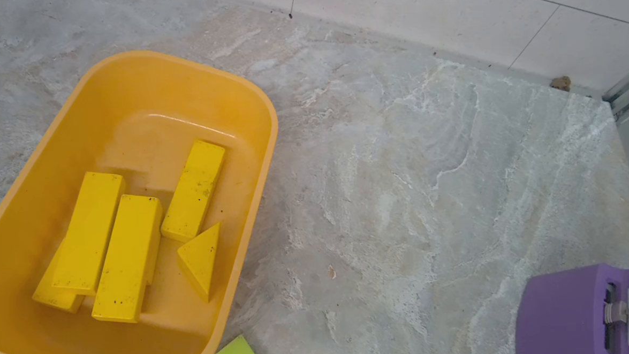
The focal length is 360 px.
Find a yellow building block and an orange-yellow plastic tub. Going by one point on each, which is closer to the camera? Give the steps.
Yellow building block: at (188, 208), depth ≈ 31.1 cm
Orange-yellow plastic tub: at (145, 103), depth ≈ 35.3 cm
Depths: 31.1 < 35.3
Answer: yellow building block
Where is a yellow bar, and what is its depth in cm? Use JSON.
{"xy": [130, 257], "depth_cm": 27.1}
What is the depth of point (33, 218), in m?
0.267
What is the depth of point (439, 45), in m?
0.489
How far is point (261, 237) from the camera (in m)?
0.327
